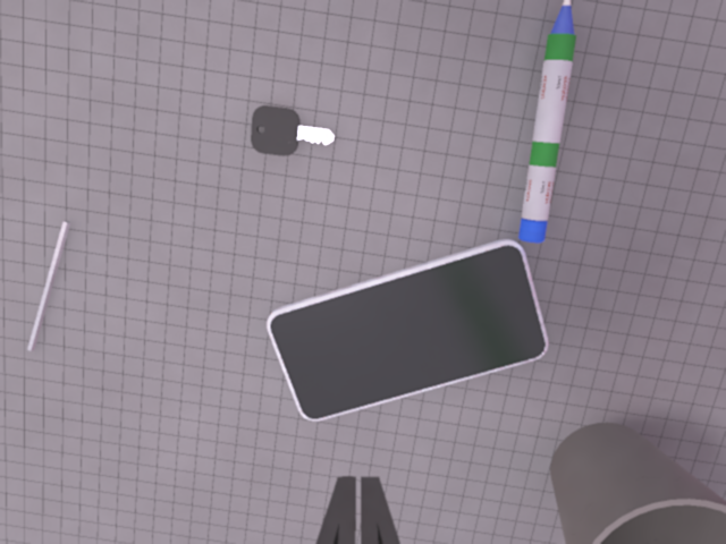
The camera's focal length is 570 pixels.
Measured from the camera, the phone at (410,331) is 31.6cm away.
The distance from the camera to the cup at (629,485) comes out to 26.4cm.
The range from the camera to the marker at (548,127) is 28.1cm.
